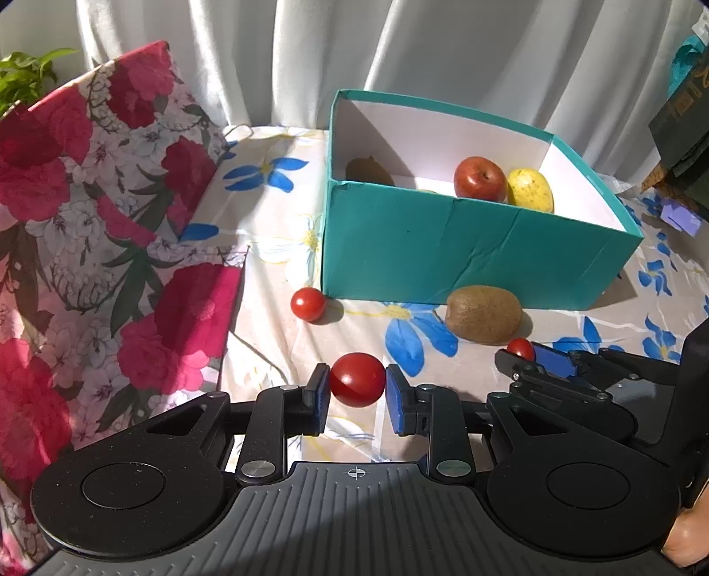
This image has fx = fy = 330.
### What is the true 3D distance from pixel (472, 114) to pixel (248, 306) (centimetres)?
32.3cm

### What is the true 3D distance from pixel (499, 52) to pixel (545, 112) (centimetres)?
14.7cm

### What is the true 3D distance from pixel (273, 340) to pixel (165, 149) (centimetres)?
23.5cm

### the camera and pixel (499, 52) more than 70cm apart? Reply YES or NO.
NO

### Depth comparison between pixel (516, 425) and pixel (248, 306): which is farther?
pixel (248, 306)

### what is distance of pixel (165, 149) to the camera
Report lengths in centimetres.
28.2cm

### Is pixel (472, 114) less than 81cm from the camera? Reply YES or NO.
YES

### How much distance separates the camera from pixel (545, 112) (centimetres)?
45.4cm

